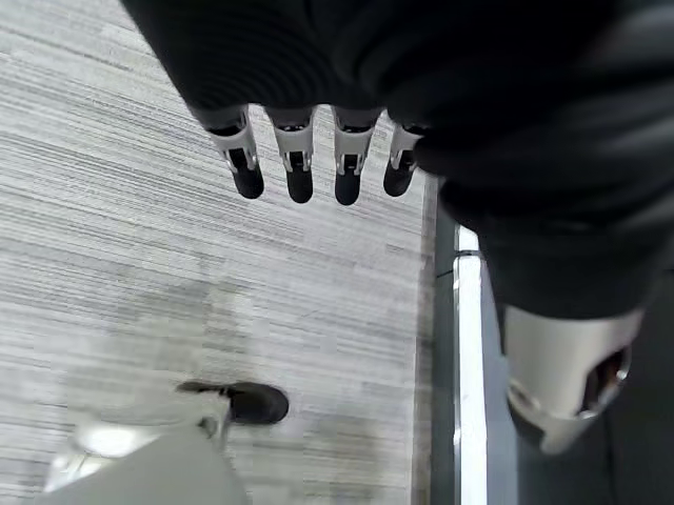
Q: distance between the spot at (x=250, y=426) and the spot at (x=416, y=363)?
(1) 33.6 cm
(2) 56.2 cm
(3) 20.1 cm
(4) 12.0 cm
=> 1
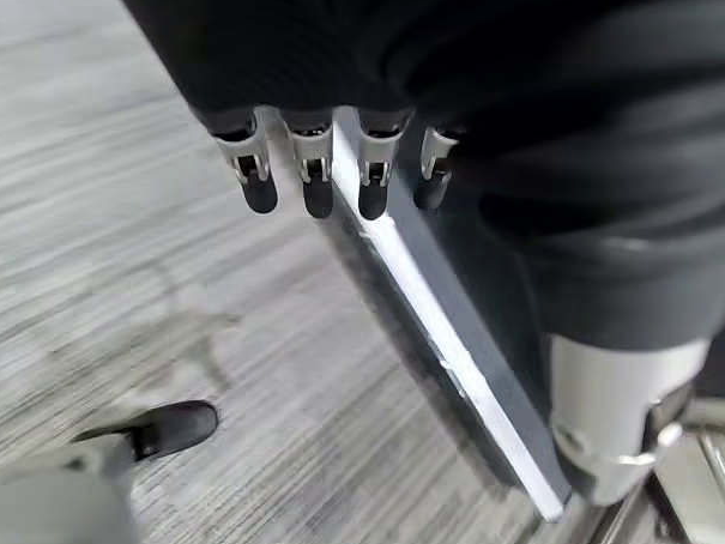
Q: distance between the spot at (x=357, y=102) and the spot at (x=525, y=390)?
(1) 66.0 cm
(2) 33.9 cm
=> 1
